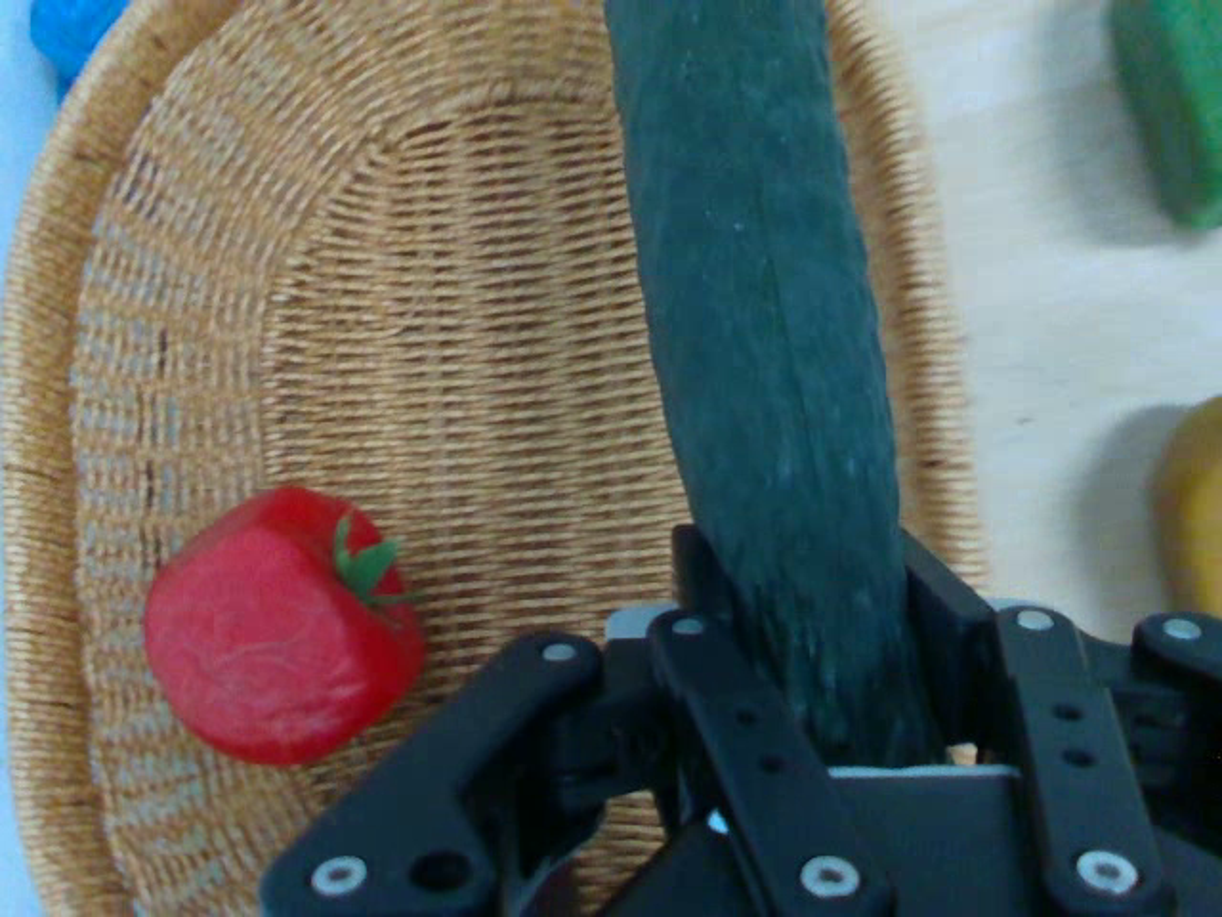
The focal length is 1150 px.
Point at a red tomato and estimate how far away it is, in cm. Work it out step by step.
Position in the image: (281, 627)
Opposite edges: (172, 706), (395, 554)
Apparent size = sqrt((395 - 172)^2 + (706 - 554)^2) = 270 px
Physical size ≈ 7.3 cm
Distance from the camera = focal length * physical size / apparent size = 1150 * 7.3 / 270 = 31.1 cm
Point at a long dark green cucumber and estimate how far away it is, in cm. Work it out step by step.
Position in the image: (764, 342)
Opposite edges: (663, 397), (883, 362)
Apparent size = sqrt((883 - 663)^2 + (397 - 362)^2) = 223 px
Physical size ≈ 3.2 cm
Distance from the camera = focal length * physical size / apparent size = 1150 * 3.2 / 223 = 16.5 cm
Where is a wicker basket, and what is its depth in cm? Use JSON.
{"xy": [117, 285], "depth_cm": 36.8}
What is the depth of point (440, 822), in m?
0.105
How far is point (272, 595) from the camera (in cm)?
30.7
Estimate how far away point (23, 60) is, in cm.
41.9
